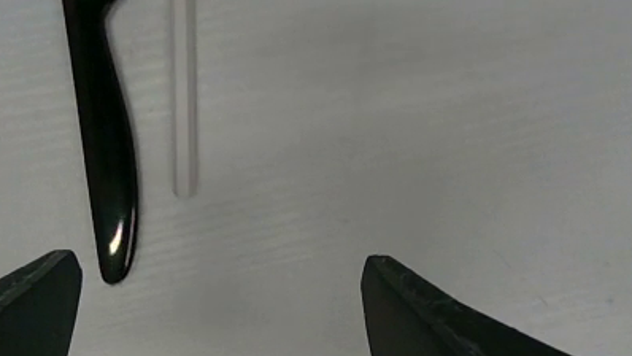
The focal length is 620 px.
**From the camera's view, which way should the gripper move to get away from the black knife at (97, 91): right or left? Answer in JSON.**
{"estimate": "right"}

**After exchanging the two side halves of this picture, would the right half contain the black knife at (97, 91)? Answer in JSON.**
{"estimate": "yes"}

